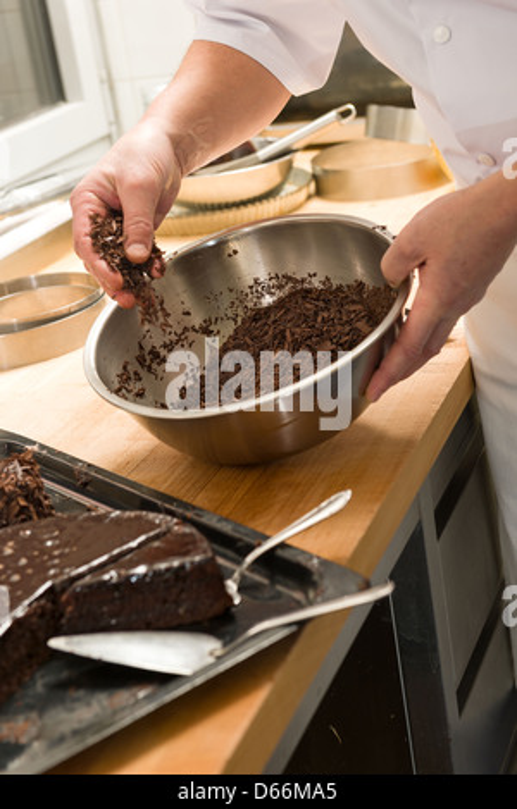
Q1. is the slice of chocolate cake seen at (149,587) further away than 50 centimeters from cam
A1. Yes.

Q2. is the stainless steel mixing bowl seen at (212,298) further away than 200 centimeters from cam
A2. No.

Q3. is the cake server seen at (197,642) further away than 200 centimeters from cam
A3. No.

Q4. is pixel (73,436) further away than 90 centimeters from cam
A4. Yes.

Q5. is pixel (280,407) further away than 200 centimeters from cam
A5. No.

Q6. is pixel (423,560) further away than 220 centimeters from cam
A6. No.

